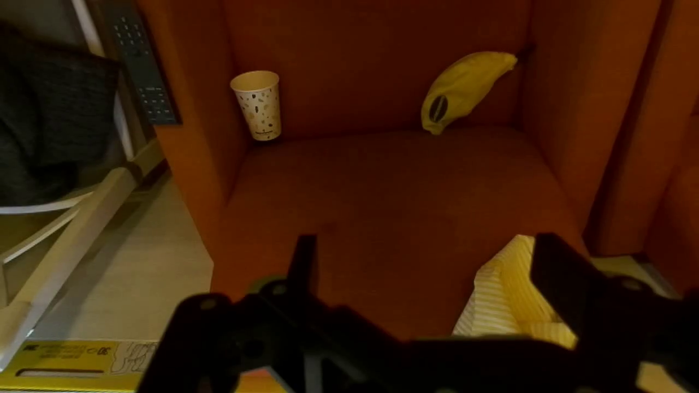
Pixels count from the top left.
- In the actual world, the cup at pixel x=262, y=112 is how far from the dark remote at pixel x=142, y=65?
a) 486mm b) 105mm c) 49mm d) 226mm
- d
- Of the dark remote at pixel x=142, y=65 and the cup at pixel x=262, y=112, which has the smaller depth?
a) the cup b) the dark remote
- b
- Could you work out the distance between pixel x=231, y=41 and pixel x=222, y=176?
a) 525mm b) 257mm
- b
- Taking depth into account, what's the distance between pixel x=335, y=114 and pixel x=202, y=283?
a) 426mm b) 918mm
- a
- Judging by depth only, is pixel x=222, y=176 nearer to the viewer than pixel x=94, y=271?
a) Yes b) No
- a
